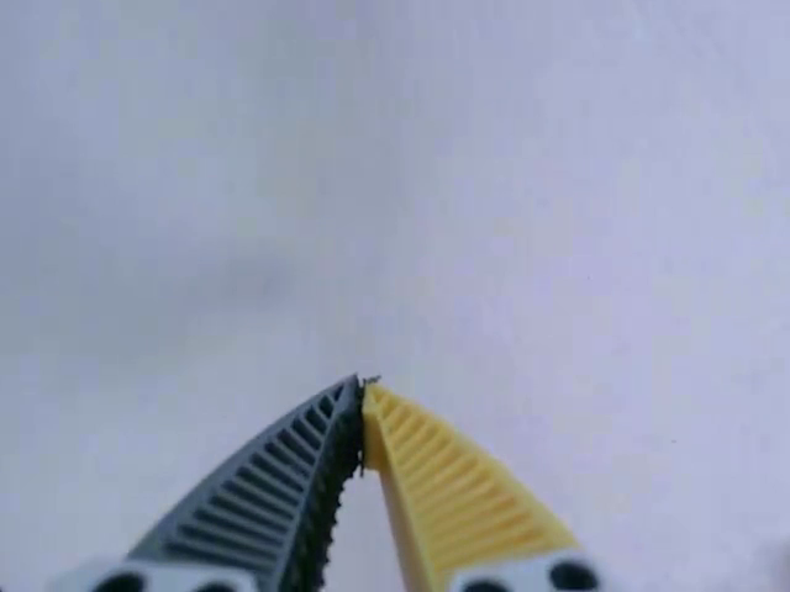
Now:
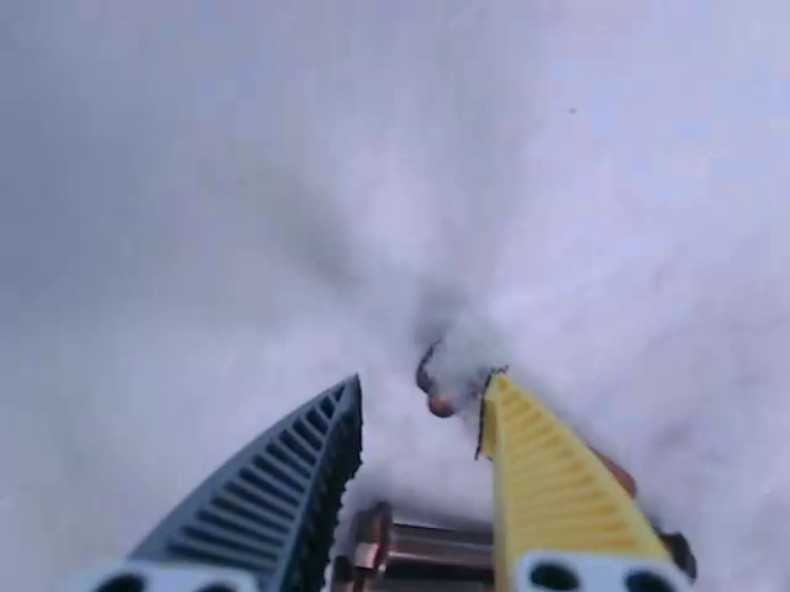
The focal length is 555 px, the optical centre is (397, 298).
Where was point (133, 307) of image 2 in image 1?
[584, 505]
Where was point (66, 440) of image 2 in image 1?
out of view
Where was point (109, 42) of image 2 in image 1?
[609, 316]
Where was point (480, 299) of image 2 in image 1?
out of view
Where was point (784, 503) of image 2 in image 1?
out of view
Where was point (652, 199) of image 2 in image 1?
out of view
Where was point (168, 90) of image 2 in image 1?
[645, 347]
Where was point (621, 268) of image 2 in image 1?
out of view
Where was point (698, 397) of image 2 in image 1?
out of view
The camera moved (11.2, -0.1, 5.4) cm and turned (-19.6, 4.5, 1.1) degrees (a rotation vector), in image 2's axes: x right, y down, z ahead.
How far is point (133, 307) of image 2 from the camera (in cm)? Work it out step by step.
In image 1: (584, 505)
Lens distortion: small
With the camera's turn undone = (584, 505) rotated by (19.6, -4.5, -1.1) degrees = (528, 301)
Parallax in x = 528 − 133 = 395 px
Pixels from centre = 528 − 397 = 131 px
Depth = (focal length × move right − pixels from centre × move ahead) / parallax = (555 × 11.2 − 131 × 5.4) / 395 = (6216 − 707.4) / 395 = 5508.6 / 395 = 13.9 cm
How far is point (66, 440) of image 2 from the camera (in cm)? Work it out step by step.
In image 1: out of view, so can't triangulate
Estimated depth ≈ 15.8 cm
